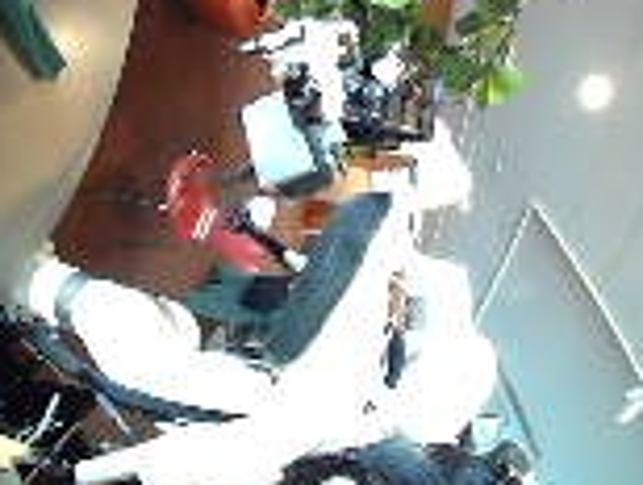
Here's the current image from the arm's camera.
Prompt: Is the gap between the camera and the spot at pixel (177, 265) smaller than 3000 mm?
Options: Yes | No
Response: Yes

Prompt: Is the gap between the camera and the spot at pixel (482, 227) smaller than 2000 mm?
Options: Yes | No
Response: No

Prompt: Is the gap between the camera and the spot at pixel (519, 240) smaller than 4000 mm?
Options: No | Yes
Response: Yes

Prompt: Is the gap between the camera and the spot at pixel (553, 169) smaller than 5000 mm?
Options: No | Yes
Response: Yes

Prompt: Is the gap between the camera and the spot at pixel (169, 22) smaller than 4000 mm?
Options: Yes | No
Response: Yes

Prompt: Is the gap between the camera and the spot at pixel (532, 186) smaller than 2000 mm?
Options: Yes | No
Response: No

